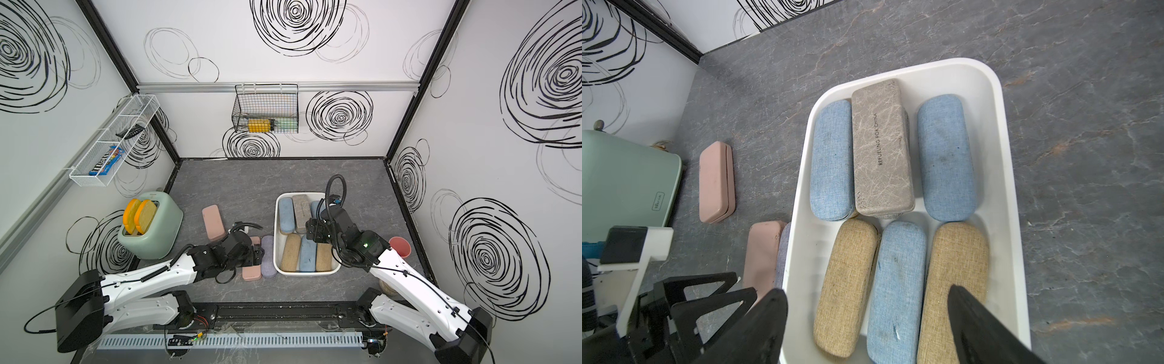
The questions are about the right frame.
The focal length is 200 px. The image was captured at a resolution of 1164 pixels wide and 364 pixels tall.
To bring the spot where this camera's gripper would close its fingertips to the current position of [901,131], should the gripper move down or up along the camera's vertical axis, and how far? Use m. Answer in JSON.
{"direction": "up", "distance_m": 0.106}

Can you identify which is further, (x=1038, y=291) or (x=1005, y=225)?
(x=1038, y=291)

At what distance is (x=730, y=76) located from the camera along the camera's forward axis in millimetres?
556

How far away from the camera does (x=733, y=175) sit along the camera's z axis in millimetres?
447

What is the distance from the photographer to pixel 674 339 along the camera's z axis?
0.616 ft

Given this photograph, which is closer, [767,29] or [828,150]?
[828,150]

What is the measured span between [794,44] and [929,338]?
1.905ft

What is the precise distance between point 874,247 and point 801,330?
0.135m

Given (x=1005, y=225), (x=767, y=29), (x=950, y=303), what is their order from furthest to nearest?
(x=767, y=29) > (x=1005, y=225) > (x=950, y=303)

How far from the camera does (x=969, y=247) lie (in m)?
0.221

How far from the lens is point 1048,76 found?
0.267 metres

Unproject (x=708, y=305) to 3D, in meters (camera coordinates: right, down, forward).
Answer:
(-0.163, 0.119, 0.209)

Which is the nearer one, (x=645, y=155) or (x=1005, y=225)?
(x=1005, y=225)

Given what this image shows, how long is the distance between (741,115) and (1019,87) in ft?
1.817

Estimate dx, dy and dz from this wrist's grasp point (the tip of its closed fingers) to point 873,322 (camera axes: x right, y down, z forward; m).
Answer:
(0.006, 0.104, 0.144)

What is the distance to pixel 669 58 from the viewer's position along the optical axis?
623mm

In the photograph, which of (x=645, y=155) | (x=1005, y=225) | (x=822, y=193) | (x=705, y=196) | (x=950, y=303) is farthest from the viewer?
(x=645, y=155)

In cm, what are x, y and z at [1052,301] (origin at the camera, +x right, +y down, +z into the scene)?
(19.4, 11.7, 21.2)

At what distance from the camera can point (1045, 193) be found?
0.237 m

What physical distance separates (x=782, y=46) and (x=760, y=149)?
0.837 ft

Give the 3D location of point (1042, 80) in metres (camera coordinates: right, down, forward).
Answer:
(0.231, -0.125, 0.268)

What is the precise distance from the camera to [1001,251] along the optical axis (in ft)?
0.635

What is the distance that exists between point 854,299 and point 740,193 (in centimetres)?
32.7

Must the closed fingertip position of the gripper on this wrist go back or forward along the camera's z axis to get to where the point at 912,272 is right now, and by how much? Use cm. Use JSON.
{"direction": "forward", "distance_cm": 13.5}

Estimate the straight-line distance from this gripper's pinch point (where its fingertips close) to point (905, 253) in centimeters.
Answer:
15.4

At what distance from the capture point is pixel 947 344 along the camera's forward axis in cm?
20.4

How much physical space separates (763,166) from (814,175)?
0.682ft
